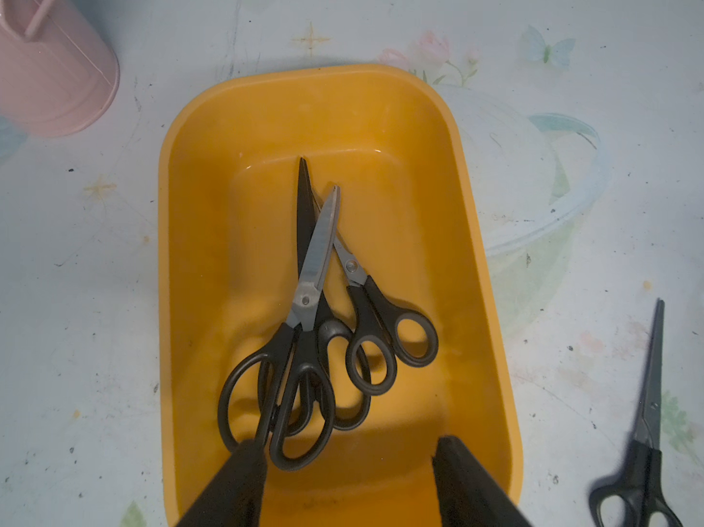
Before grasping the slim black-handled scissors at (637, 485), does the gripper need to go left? No.
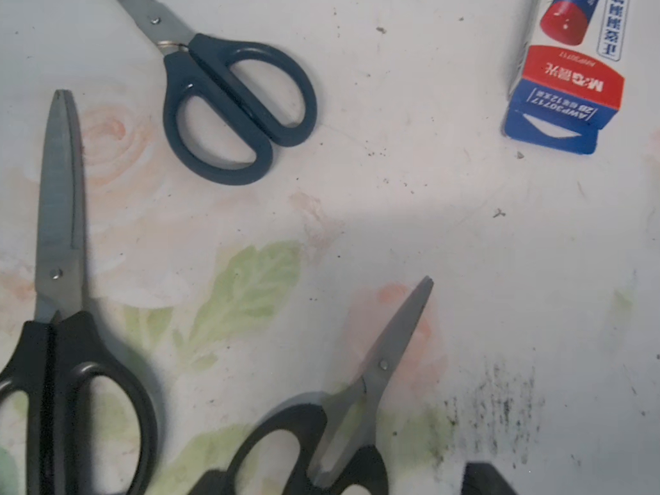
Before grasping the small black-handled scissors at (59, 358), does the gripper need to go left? Yes.
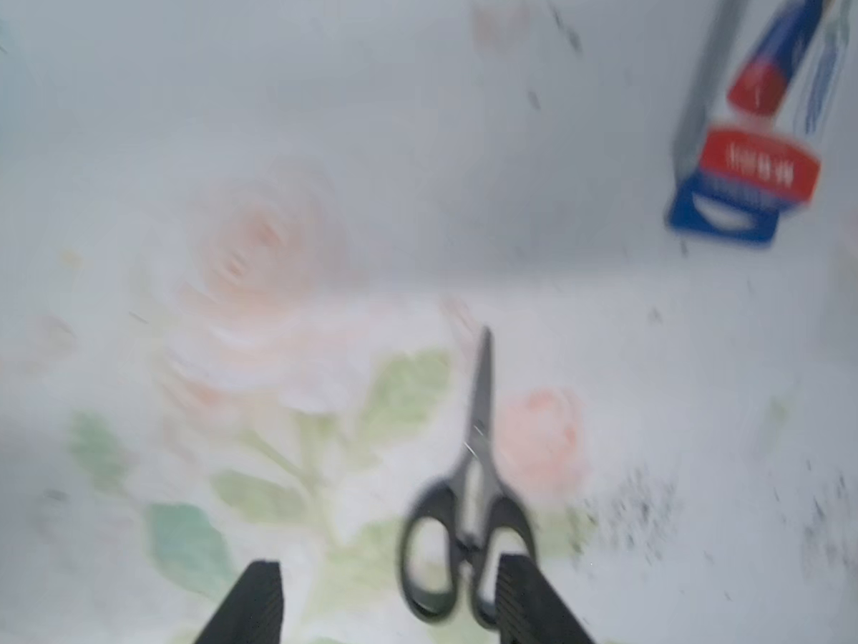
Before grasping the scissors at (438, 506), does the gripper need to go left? No.
